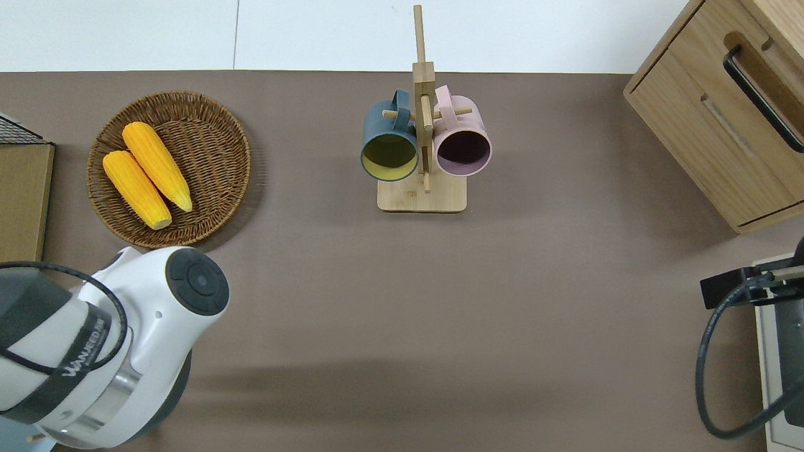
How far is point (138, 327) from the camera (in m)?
0.43
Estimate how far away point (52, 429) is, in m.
0.40
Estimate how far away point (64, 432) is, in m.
0.40
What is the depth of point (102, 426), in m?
0.40
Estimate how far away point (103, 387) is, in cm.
39.1
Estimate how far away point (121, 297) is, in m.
0.44
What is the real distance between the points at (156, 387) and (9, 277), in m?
0.13
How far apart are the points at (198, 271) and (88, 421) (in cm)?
14.4
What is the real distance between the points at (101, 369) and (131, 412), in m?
0.04
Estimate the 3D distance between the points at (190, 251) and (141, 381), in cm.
11.9
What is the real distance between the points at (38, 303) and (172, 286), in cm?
9.0
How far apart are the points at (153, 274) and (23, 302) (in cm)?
9.0
